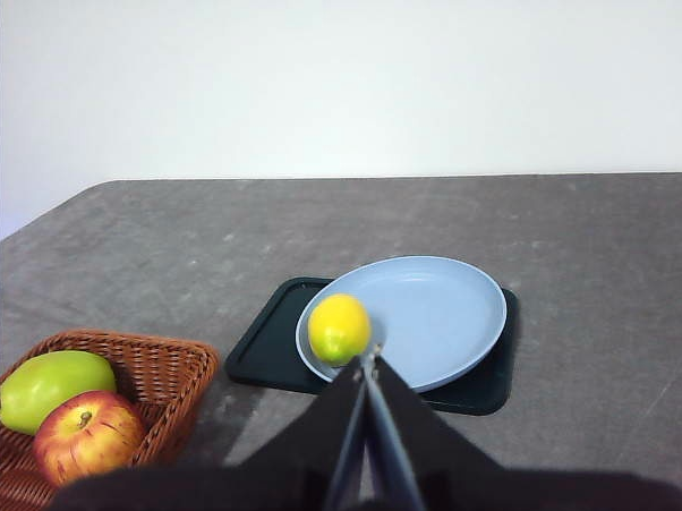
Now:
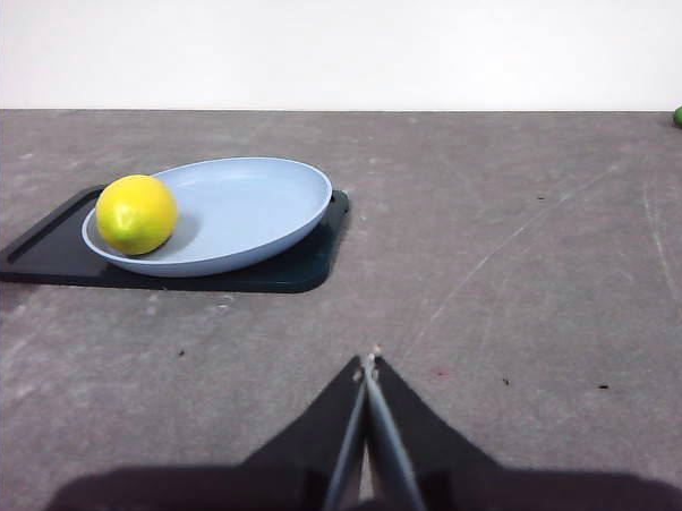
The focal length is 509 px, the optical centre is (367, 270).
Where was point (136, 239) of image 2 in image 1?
[342, 359]
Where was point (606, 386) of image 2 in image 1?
out of view
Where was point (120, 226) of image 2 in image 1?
[330, 348]
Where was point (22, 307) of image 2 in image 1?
[255, 413]
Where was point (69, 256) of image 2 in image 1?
[284, 360]
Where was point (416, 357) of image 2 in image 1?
hidden
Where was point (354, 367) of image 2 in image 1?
on the gripper
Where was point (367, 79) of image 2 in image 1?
[524, 145]
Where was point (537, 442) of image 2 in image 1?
out of view
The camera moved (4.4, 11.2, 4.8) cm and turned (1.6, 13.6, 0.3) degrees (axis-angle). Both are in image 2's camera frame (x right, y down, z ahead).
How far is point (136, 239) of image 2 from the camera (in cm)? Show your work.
In image 1: (342, 359)
Lens distortion: small
Corrected for the turn = (342, 359) rotated by (-1.6, -13.6, -0.3) degrees = (217, 378)
Disparity in y = 378 - 239 = 139 px
Pixels from centre = 378 - 270 = 108 px
Depth = (focal length * move down - pixels from centre * move ahead) / disparity = (509 * 11.2 - 108 * 4.8) / 139 = (5700.8 - 518.4) / 139 = 5182.4 / 139 = 37.3 cm
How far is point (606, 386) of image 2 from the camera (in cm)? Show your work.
In image 1: out of view, so can't triangulate
Depth ≈ 28.9 cm
